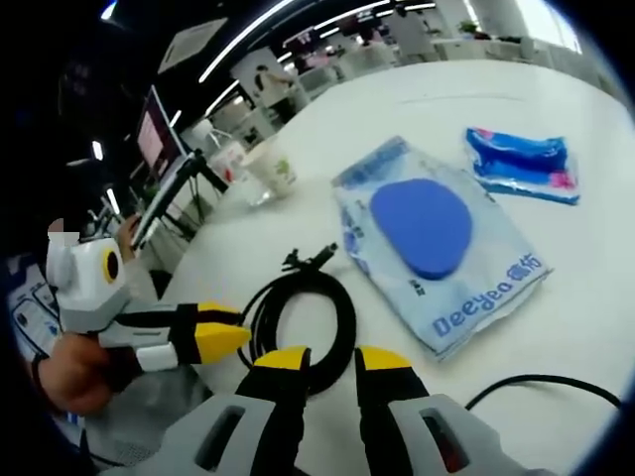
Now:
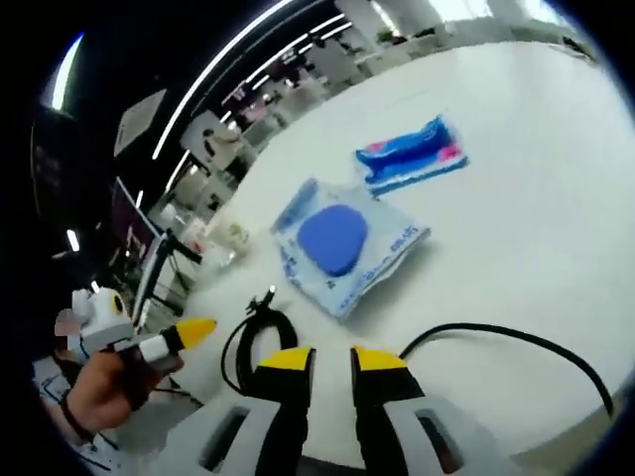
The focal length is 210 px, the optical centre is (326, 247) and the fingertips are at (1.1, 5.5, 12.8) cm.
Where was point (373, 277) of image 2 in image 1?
[489, 309]
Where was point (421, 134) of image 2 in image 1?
[539, 146]
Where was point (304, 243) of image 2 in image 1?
[379, 213]
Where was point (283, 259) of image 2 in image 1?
[344, 223]
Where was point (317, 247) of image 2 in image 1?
[399, 227]
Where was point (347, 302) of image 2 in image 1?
[448, 330]
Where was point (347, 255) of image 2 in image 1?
[446, 257]
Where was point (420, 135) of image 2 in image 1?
[538, 147]
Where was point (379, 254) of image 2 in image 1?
[491, 274]
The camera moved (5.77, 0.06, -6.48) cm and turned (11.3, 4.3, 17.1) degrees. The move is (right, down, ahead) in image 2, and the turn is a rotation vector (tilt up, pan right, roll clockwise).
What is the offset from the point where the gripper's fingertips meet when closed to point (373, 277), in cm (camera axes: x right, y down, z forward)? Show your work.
Match in image 1: (489, 309)
Lens distortion: too large to triangulate
Estimated depth ≈ 15.2 cm
Right of the camera = (x − centre x) × depth ÷ focal length = (373 − 326) × 15.2 ÷ 210 = 3.4 cm
Down from the camera = (y − centre y) × depth ÷ focal length = (277 − 247) × 15.2 ÷ 210 = 2.2 cm
From the fingertips = (right, down, depth) − fingertips = (3.4, 2.2, 15.2) − (1.1, 5.5, 12.8) = (2.3, -3.3, 2.4) cm
Is that point where the fingertips would close? no
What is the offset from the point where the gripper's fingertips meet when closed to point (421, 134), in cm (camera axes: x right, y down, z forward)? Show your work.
Match in image 1: (539, 146)
Lens distortion: too large to triangulate
Estimated depth ≈ 21.1 cm
Right of the camera ≈ 11.6 cm
Down from the camera ≈ -13.9 cm
From the fingertips = (right, down, depth) − fingertips = (11.6, -13.9, 21.1) − (1.1, 5.5, 12.8) = (10.5, -19.4, 8.3) cm
Is that point where the fingertips would close? no
